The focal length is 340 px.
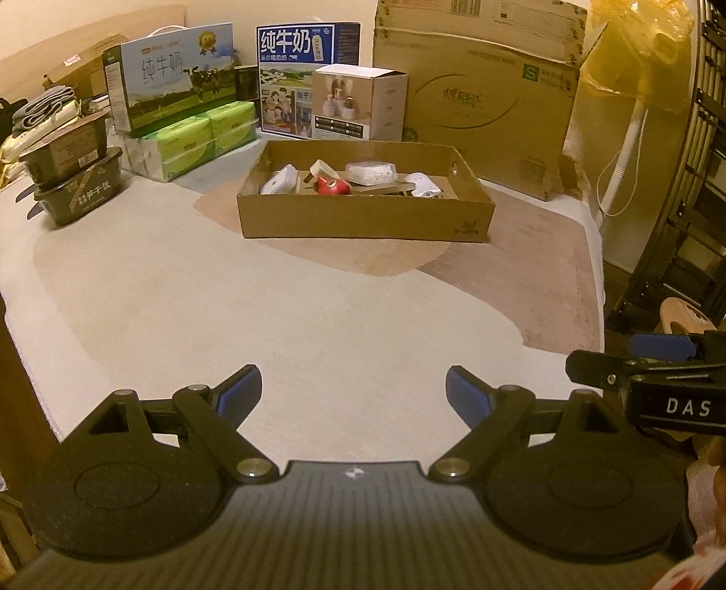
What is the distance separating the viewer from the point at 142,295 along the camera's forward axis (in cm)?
35.0

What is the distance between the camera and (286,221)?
419 millimetres

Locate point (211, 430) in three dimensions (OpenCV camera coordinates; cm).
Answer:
(-3.4, 3.4, 7.1)

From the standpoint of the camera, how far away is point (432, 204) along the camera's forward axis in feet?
1.34

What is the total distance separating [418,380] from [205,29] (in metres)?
0.75

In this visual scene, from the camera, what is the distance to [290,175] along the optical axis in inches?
17.91

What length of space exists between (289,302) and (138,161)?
1.699ft

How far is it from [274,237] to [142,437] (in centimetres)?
39.5

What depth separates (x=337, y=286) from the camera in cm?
37.8

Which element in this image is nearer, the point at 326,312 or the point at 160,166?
the point at 326,312

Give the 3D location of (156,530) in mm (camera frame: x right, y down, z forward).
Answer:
(-32, 40, 37)

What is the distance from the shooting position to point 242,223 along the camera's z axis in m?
0.42

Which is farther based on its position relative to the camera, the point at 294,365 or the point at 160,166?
the point at 160,166

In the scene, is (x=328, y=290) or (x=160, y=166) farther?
(x=160, y=166)

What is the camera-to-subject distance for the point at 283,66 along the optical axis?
2.041 ft

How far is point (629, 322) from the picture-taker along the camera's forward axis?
0.92 metres

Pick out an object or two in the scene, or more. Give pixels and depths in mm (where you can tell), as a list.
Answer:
- white round case (279, 179): 462 mm
- clear packet (370, 171)
- dark rack (681, 227)
- white carton (359, 107): 522 mm
- large cardboard box (481, 95): 514 mm
- shallow cardboard box (363, 218): 420 mm

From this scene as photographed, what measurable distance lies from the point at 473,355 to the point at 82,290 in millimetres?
490
